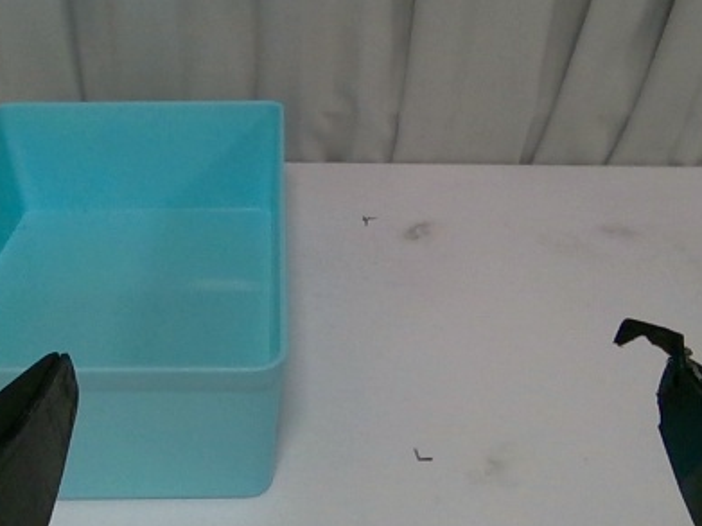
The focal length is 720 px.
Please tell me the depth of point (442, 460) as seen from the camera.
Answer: Approximately 42.0 cm.
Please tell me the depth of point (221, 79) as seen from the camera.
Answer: Approximately 61.5 cm.
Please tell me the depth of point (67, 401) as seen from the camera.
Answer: Approximately 9.7 cm.
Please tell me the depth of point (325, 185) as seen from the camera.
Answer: Approximately 69.0 cm.
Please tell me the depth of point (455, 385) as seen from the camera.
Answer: Approximately 47.1 cm.
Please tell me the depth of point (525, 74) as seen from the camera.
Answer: Approximately 63.4 cm.
